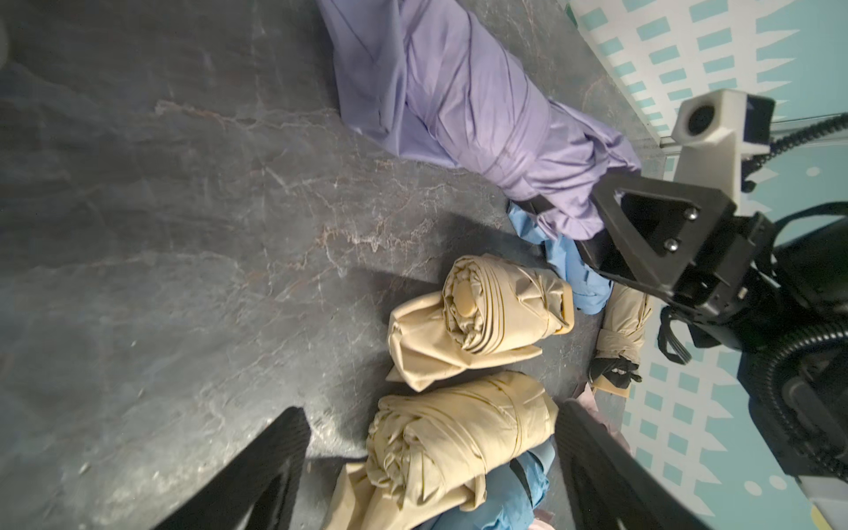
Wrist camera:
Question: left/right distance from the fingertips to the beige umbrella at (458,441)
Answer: 1.9 cm right

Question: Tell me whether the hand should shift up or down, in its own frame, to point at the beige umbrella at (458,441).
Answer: down

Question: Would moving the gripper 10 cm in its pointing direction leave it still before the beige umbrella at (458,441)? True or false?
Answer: false

